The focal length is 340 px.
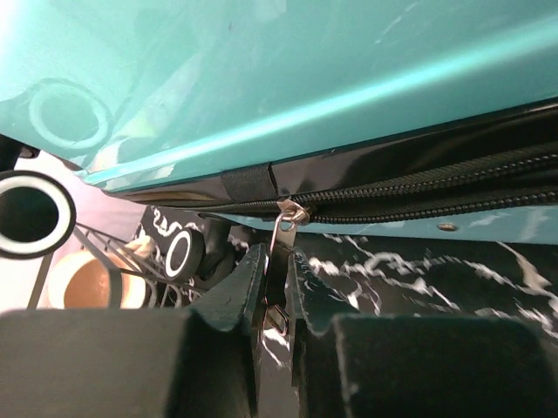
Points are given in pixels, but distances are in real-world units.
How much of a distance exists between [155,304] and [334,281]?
0.737 ft

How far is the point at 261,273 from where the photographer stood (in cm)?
11.2

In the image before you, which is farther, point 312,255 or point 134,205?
point 134,205

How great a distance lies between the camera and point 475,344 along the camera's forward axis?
1.27 inches

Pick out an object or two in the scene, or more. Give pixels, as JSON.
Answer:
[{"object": "black wheel", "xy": [30, 213]}]

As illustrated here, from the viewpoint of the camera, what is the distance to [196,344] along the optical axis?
0.044 meters

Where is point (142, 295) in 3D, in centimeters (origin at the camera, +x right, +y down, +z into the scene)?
(-15.2, 9.2, 37.4)

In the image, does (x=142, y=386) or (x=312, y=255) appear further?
(x=312, y=255)

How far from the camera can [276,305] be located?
0.125 metres

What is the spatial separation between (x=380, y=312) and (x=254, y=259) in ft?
0.449

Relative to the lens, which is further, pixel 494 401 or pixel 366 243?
pixel 366 243

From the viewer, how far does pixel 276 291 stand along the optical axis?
0.125 metres

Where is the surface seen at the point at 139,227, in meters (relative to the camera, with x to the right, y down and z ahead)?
(-0.217, 0.024, 0.523)

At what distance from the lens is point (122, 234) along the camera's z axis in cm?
51.8

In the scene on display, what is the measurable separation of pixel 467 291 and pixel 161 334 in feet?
0.659

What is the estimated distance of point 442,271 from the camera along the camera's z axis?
207 mm

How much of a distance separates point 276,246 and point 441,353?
99 mm

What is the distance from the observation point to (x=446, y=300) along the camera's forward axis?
7.87 inches
